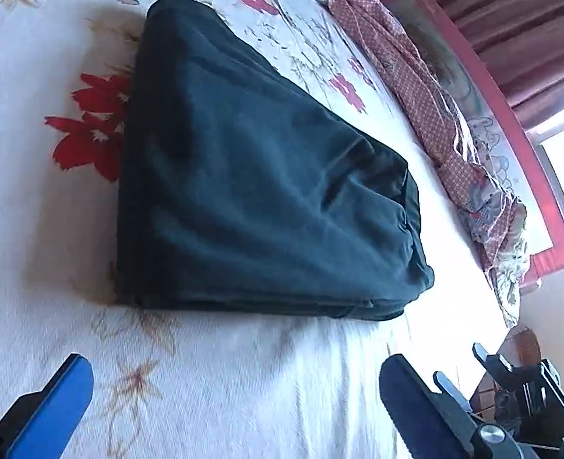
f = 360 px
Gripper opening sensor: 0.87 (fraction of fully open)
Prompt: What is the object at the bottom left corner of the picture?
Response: It is a blue and black finger of the gripper.

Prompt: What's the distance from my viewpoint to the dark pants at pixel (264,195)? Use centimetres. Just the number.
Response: 20.8

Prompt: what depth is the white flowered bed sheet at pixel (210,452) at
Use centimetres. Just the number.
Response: 14.1

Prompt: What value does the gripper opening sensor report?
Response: The gripper opening sensor reports 0.87 of fully open.

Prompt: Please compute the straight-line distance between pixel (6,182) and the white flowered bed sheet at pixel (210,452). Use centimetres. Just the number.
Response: 15.6

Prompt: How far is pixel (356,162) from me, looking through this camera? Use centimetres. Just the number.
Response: 33.8

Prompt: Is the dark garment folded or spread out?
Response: Folded

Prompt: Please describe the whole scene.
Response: A dark piece of clothing lies folded on a pale sheet printed with red flowers. A crumpled patterned cloth runs along the far right edge, with a pinkish-red border beyond it. Parts of a gripper show at the bottom of the view.

